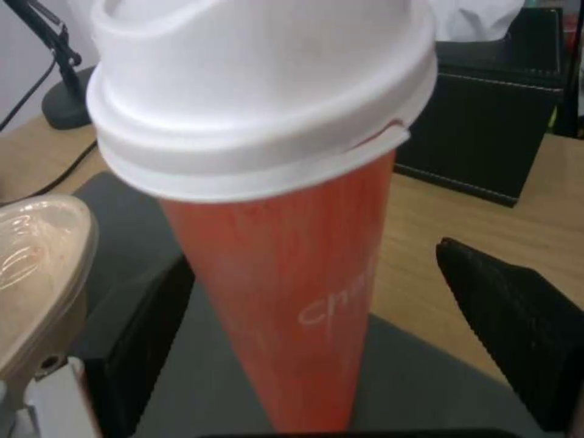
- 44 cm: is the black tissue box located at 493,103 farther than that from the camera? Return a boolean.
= False
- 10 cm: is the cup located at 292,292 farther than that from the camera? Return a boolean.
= False
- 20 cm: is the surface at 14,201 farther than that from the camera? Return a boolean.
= True
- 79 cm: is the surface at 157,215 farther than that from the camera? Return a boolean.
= False
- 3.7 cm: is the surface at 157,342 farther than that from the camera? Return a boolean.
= True
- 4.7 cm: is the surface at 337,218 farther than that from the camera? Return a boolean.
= True
